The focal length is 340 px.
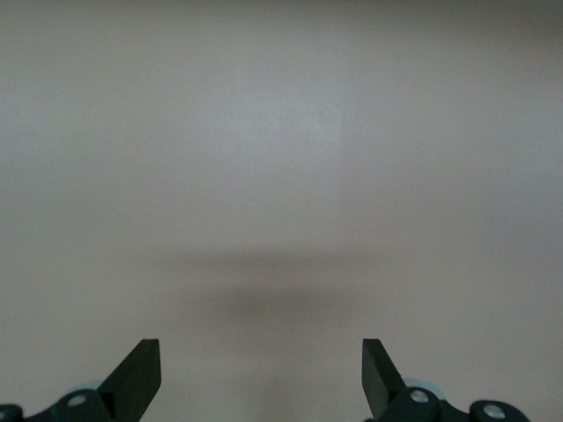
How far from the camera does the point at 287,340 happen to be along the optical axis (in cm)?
63.2

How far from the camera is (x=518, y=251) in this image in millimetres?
617

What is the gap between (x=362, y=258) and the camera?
2.025 feet

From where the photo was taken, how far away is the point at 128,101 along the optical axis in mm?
586

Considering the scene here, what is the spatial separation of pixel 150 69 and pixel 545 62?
0.67m

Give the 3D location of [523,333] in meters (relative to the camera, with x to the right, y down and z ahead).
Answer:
(0.456, 0.231, 0.633)

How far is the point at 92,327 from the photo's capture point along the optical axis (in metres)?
0.63

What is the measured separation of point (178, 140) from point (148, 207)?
0.422ft

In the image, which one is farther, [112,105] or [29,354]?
[29,354]

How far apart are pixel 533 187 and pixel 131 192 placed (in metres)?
0.71

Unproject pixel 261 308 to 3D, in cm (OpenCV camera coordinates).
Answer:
(-3.7, 17.9, 62.6)

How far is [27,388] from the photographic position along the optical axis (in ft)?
2.10

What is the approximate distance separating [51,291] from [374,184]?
0.61 metres

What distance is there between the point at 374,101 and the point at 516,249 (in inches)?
14.73

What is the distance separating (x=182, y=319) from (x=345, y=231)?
0.34m

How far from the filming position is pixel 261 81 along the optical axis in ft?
1.92

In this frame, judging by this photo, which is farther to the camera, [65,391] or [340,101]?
[65,391]

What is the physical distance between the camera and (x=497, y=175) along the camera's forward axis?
602 millimetres

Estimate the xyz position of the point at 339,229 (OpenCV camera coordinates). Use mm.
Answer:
(104, 33, 611)

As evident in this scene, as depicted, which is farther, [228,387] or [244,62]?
[228,387]

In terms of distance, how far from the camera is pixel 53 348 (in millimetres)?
632
